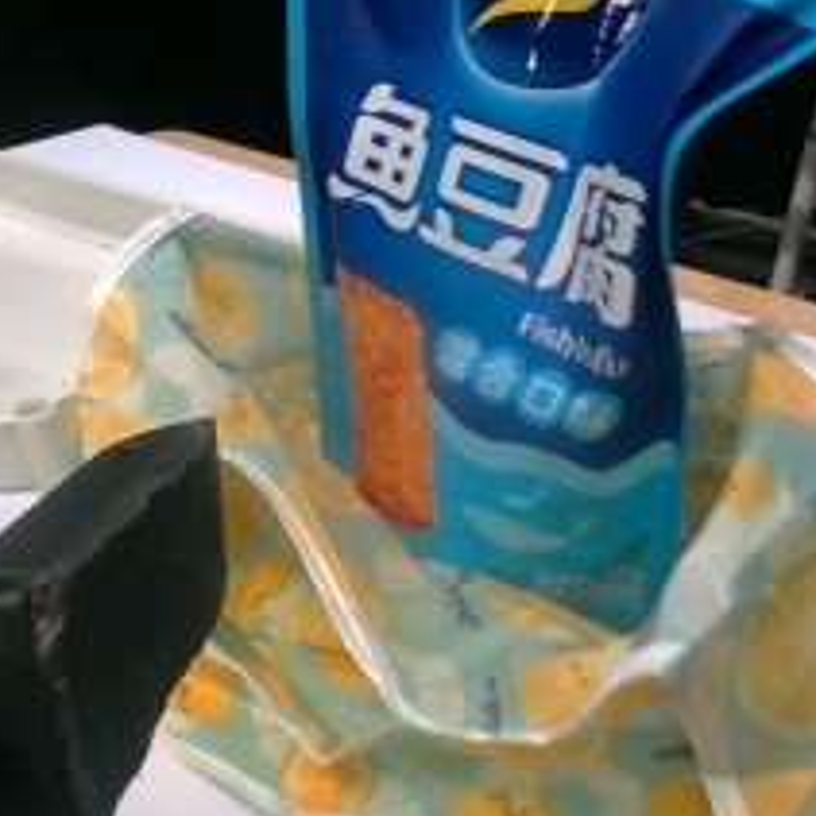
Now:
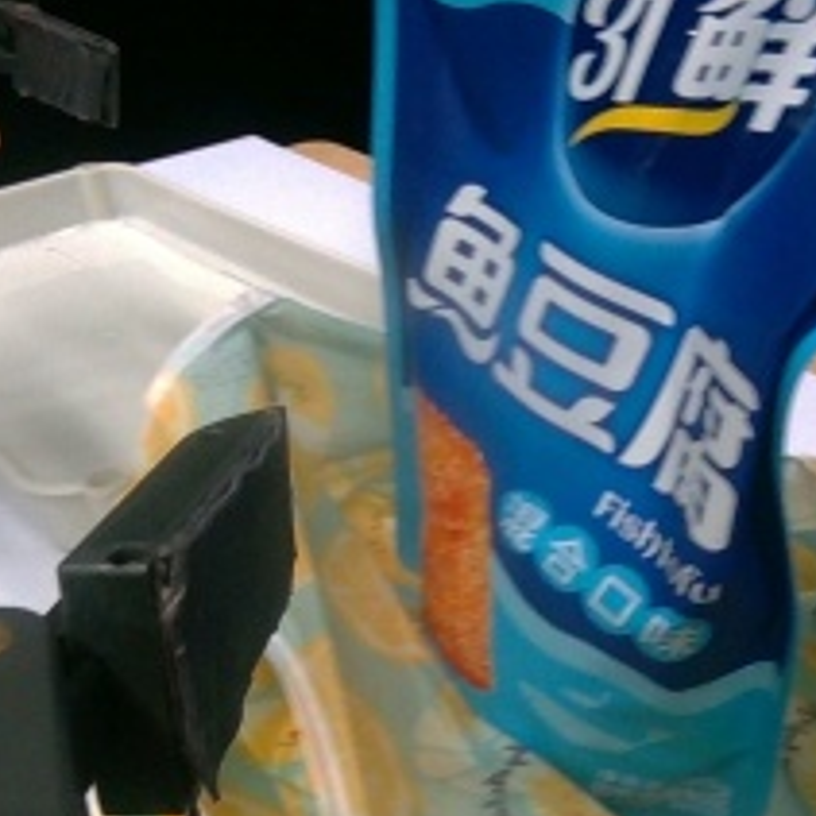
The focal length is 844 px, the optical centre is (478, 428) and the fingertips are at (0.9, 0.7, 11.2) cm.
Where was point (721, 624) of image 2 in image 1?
[629, 399]
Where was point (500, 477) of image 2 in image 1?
[432, 323]
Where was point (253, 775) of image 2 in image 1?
[226, 636]
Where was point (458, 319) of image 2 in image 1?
[379, 200]
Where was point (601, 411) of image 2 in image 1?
[515, 249]
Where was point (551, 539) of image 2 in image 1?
[483, 363]
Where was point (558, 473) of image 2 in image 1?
[484, 306]
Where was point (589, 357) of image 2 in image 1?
[502, 204]
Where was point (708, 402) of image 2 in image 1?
[604, 211]
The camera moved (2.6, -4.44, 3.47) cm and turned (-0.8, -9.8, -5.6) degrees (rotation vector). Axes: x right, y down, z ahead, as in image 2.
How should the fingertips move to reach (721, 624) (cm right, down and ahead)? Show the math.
Match in image 1: (629, 399)
Lens distortion: small
Corrected for the turn = (629, 399) rotated by (0.8, 9.8, 5.6) degrees = (787, 408)
Parallax in y = 408 - 624 = -216 px
Pixels from centre = 408 - 428 = -20 px
Depth = (focal length · move down - pixels from centre · move ahead) / parallax = (844 · (-4.44) - (-20) · 3.47) / (-216) = (-3747.36 - (-69.4)) / (-216) = -3677.96 / (-216) = 17.0 cm
Right of the camera = (x - centre x) · depth / focal length = (721 - 478) · 17.0 / 844 = 4.9 cm
Down from the camera = (y - centre y) · depth / focal length = (624 - 428) · 17.0 / 844 = 3.9 cm
From the fingertips = (right, down, depth) - fingertips = (4.9, 3.9, 17.0) - (0.9, 0.7, 11.2) = (4.0, 3.2, 5.8) cm
Is that point where the fingertips would close? no
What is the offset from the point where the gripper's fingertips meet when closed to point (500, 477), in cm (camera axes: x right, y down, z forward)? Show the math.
Match in image 1: (432, 323)
Lens distortion: small
Corrected for the turn = (432, 323) rotated by (0.8, 9.8, 5.6) degrees = (588, 313)
Parallax in y = 313 - 477 = -164 px
Pixels from centre = 313 - 428 = -115 px
Depth = (focal length · move down - pixels from centre · move ahead) / parallax = (844 · (-4.44) - (-115) · 3.47) / (-164) = (-3747.36 - (-399.05)) / (-164) = -3348.31 / (-164) = 20.4 cm
Right of the camera = (x - centre x) · depth / focal length = (500 - 478) · 20.4 / 844 = 0.5 cm
Down from the camera = (y - centre y) · depth / focal length = (477 - 428) · 20.4 / 844 = 1.2 cm
From the fingertips = (right, down, depth) - fingertips = (0.5, 1.2, 20.4) - (0.9, 0.7, 11.2) = (-0.4, 0.5, 9.2) cm
Is that point where the fingertips would close? no
